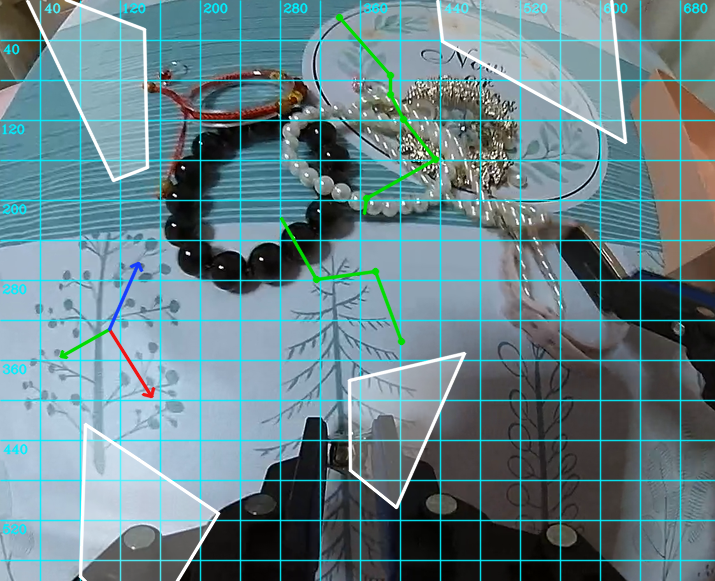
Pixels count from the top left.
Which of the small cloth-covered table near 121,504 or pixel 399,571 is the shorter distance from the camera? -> pixel 399,571
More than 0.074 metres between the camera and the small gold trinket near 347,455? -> yes
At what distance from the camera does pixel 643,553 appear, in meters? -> about 0.128 metres
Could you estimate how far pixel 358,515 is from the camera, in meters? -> about 0.128 metres
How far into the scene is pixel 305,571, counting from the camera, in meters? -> about 0.058 metres
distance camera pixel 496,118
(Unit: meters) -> about 0.190 metres
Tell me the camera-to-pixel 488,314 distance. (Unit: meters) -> about 0.162 metres
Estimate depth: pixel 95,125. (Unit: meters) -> about 0.178 metres
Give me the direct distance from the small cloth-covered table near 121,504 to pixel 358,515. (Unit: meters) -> about 0.095 metres
